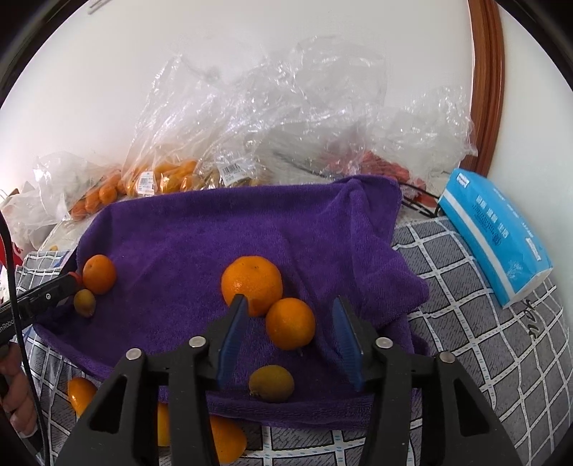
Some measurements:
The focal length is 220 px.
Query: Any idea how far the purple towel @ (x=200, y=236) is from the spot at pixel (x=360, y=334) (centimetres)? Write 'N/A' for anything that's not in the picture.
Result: 19.3 cm
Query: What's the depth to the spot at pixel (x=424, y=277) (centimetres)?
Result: 17.2 cm
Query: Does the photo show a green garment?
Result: no
